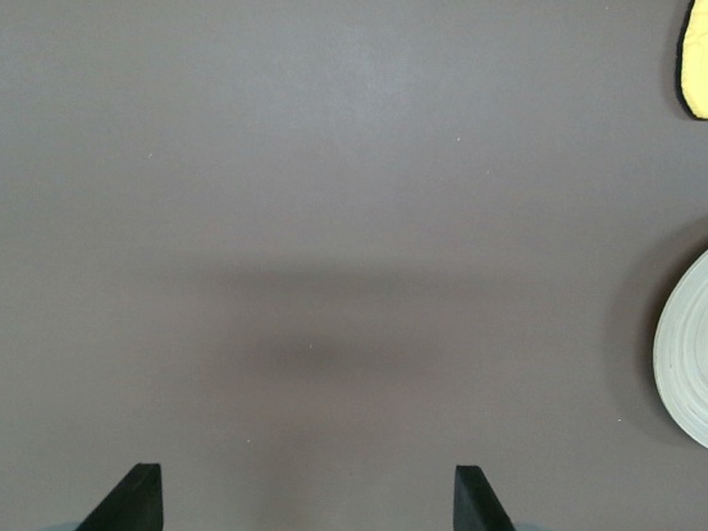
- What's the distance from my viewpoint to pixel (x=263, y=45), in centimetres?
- roughly 52.2 cm
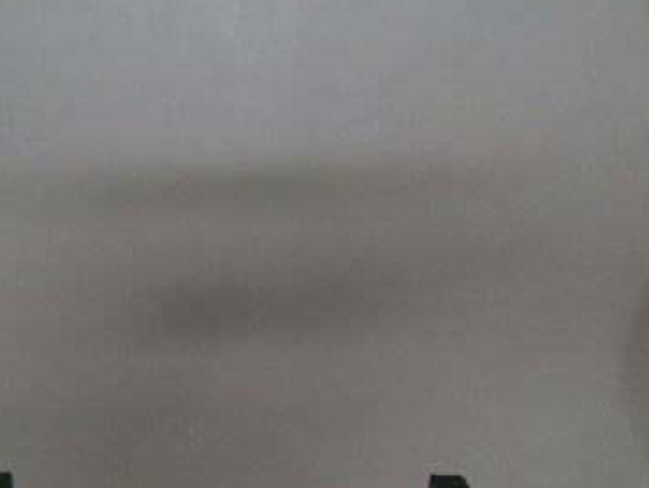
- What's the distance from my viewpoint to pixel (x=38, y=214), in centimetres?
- roughly 51.8 cm
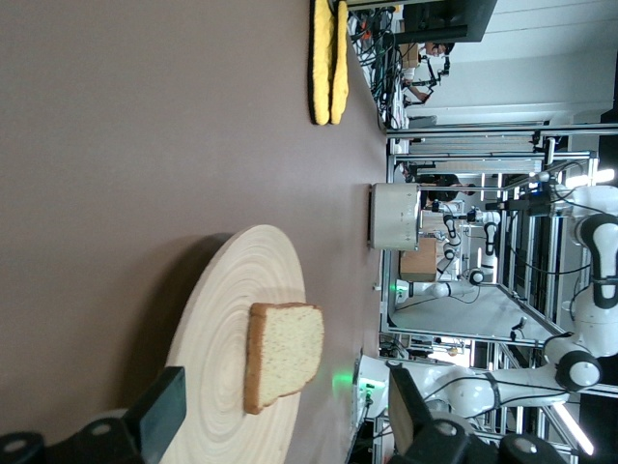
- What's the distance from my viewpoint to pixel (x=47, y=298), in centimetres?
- roughly 19.8 cm
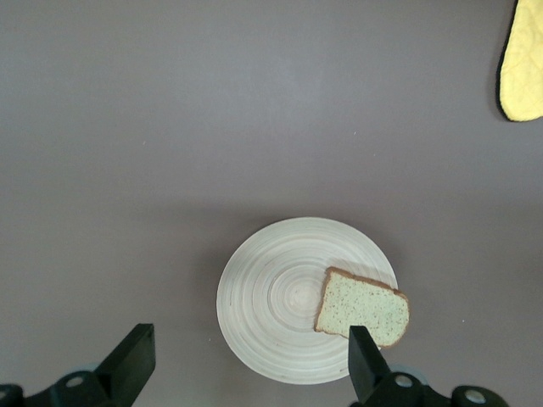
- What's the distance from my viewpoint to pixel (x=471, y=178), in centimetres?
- roughly 53.9 cm
